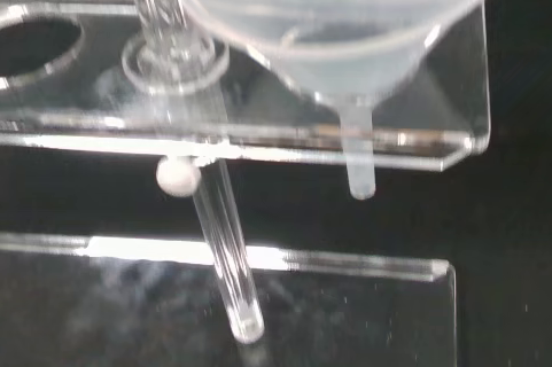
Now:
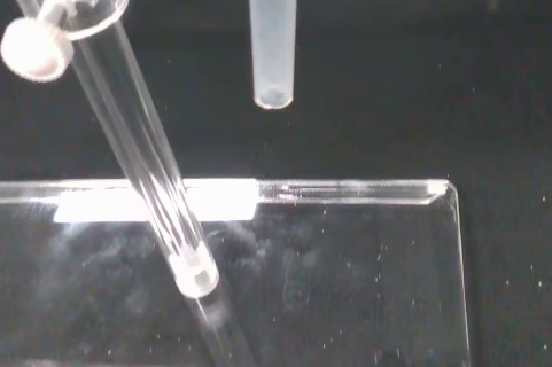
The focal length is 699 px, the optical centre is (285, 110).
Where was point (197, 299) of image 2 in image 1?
[246, 344]
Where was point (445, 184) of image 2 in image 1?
[446, 266]
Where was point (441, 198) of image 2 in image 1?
[442, 277]
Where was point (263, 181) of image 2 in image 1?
[301, 252]
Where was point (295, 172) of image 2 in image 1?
[327, 245]
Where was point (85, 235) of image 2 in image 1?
[159, 286]
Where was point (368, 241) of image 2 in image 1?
[383, 307]
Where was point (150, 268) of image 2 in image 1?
[209, 316]
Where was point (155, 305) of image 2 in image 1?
[213, 345]
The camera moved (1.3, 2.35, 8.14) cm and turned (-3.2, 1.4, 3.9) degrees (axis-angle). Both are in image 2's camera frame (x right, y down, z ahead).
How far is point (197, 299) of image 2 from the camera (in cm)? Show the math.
Same point in image 1: (246, 344)
Lens distortion: small
With the camera's turn undone = (246, 344) rotated by (3.2, -1.4, -3.9) degrees = (244, 304)
Disparity in x = 244 − 197 = 47 px
Pixels from centre = 244 − 285 = -41 px
Depth = (focal length × move right − pixels from centre × move ahead) / disparity = (699 × 1.3 − (-41) × 8.14) / 47 = (908.7 − (-333.74)) / 47 = 1242.44 / 47 = 26.4 cm
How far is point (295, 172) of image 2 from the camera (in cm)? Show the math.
Same point in image 1: (327, 245)
Lens distortion: small
With the camera's turn undone = (327, 245) rotated by (3.2, -1.4, -3.9) degrees = (317, 202)
Disparity in y = 202 − 172 = 30 px
Pixels from centre = 202 − 110 = 92 px
Depth = (focal length × move down − pixels from centre × move ahead) / disparity = (699 × 2.35 − 92 × 8.14) / 30 = (1642.65 − 748.88) / 30 = 893.77 / 30 = 29.8 cm
